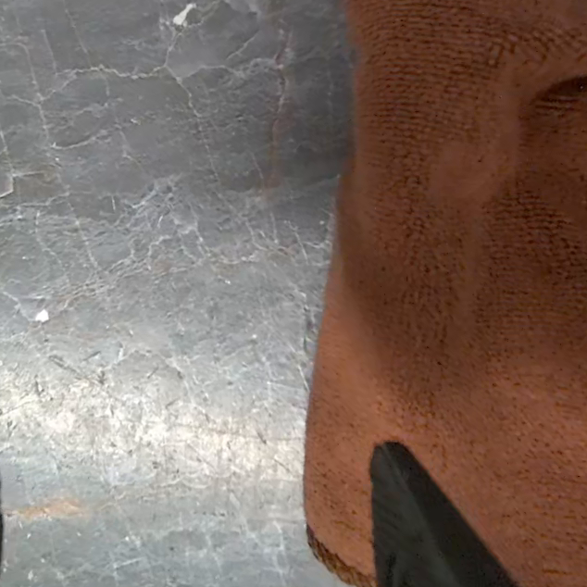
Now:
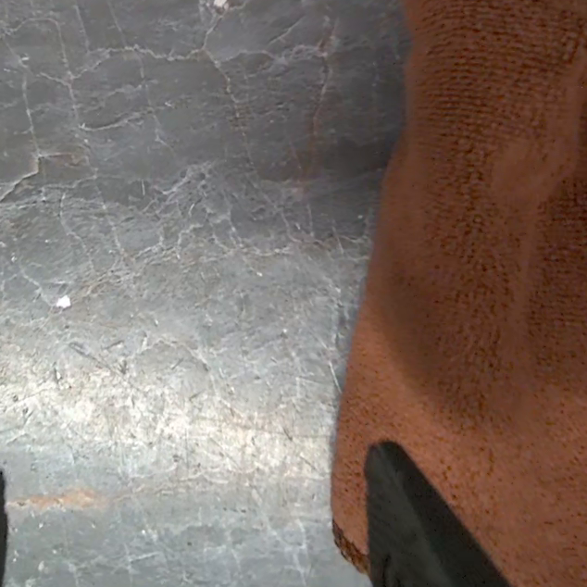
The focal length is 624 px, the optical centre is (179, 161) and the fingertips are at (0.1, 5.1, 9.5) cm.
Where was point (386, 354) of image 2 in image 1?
[345, 356]
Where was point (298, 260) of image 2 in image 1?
[264, 267]
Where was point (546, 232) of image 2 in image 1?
[491, 231]
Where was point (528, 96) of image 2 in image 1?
[458, 101]
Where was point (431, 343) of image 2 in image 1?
[382, 343]
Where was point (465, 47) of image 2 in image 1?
[398, 56]
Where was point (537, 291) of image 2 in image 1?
[484, 288]
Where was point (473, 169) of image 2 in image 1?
[410, 174]
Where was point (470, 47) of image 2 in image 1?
[403, 56]
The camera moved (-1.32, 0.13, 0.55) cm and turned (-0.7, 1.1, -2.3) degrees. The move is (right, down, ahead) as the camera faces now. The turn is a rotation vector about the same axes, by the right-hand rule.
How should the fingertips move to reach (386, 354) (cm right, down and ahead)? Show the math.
Match in image 1: (345, 356)
Lens distortion: small
Corrected for the turn = (345, 356) rotated by (0.7, -1.1, 2.3) degrees = (324, 353)
Parallax in x = 324 − 386 = -62 px
Pixels from centre = 324 − 179 = 145 px
Depth = (focal length × move right − pixels from centre × move ahead) ÷ parallax = (624 × (-1.32) − 145 × 0.55) ÷ (-62) = (-823.68 − 79.75) ÷ (-62) = -903.43 ÷ (-62) = 14.6 cm
Right of the camera ≈ 4.8 cm
Down from the camera ≈ 4.2 cm
Offset = (right, down, depth) − fingertips = (4.8, 4.2, 14.6) − (0.1, 5.1, 9.5) = (4.7, -0.9, 5.1) cm
Between the fingers? no
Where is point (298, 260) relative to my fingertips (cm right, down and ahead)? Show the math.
Match in image 1: (264, 267)
Lens distortion: small
Corrected for the turn = (264, 267) rotated by (0.7, -1.1, 2.3) degrees = (248, 262)
Parallax in x = 248 − 298 = -50 px
Pixels from centre = 248 − 179 = 69 px
Depth = (focal length × move right − pixels from centre × move ahead) ÷ parallax = (624 × (-1.32) − 69 × 0.55) ÷ (-50) = (-823.68 − 37.95) ÷ (-50) = -861.63 ÷ (-50) = 17.2 cm
Right of the camera = (x − centre x) × depth ÷ focal length = (298 − 179) × 17.2 ÷ 624 = 3.3 cm
Down from the camera = (y − centre y) × depth ÷ focal length = (260 − 161) × 17.2 ÷ 624 = 2.7 cm
Offset = (right, down, depth) − fingertips = (3.3, 2.7, 17.2) − (0.1, 5.1, 9.5) = (3.2, -2.4, 7.7) cm
Between the fingers? no
